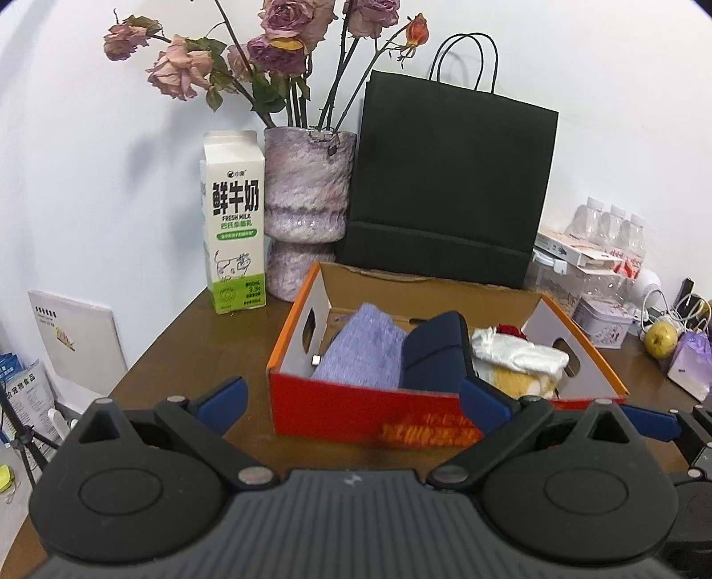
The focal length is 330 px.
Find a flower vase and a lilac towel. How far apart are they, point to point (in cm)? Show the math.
Flower vase: pixel (307, 163), depth ≈ 36.8 cm
Lilac towel: pixel (364, 354), depth ≈ 31.6 cm
Offset across the image ≈ 22.2 cm
Depth offset = 36.8 − 31.6 = 5.2 cm
Total distance = √(offset across the image² + depth offset²) = √(22.2² + 5.2²) = 22.8 cm
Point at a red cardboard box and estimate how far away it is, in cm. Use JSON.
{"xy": [337, 413], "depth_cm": 23.4}
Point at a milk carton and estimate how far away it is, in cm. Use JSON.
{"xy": [233, 165], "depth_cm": 34.3}
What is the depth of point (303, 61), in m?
0.272
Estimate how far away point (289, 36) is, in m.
0.237
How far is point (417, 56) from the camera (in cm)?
39.8
